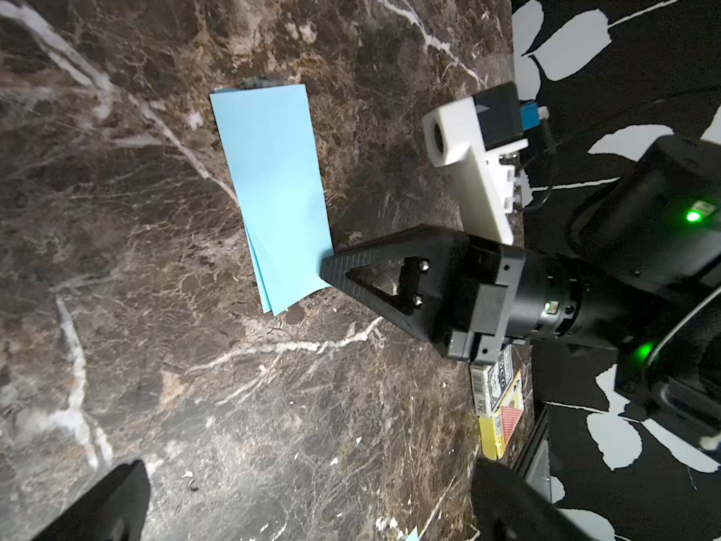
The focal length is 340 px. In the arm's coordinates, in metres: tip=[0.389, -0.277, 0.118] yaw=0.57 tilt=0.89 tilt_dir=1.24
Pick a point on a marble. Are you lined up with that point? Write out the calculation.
Marble: pixel (61, 340)
Going straight down, the gripper lands at: (174, 401)
Offset right in the picture ≈ -0.046 m
Offset up in the picture ≈ 0.033 m
Picture right, in the arm's axes = (cos(yaw), sin(yaw)) = (cos(0.57), sin(0.57)) = (0.842, 0.540)
Picture up, in the arm's axes = (-sin(yaw), cos(yaw)) = (-0.540, 0.842)
Move = offset right · picture right + offset up · picture up = -0.046 · (0.842, 0.540) + 0.033 · (-0.540, 0.842) = (-0.057, 0.003) m
New position = tip + move = (0.389, -0.277) + (-0.057, 0.003) = (0.332, -0.274) m
Distance to move = √((-0.057)² + 0.003²) = 0.057 m
Lined up (within 0.02 m)? 0.057 ≥ 0.02, so no
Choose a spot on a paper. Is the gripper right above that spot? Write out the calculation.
Paper: pixel (265, 127)
Going straight down, the gripper lands at: (174, 401)
Offset right in the picture ≈ 0.050 m
Offset up in the picture ≈ 0.143 m
Picture right, in the arm's axes = (cos(yaw), sin(yaw)) = (cos(0.57), sin(0.57)) = (0.842, 0.540)
Picture up, in the arm's axes = (-sin(yaw), cos(yaw)) = (-0.540, 0.842)
Move = offset right · picture right + offset up · picture up = 0.050 · (0.842, 0.540) + 0.143 · (-0.540, 0.842) = (-0.035, 0.147) m
New position = tip + move = (0.389, -0.277) + (-0.035, 0.147) = (0.354, -0.130) m
Distance to move = √((-0.035)² + 0.147²) = 0.151 m
Lined up (within 0.02 m)? 0.151 ≥ 0.02, so no
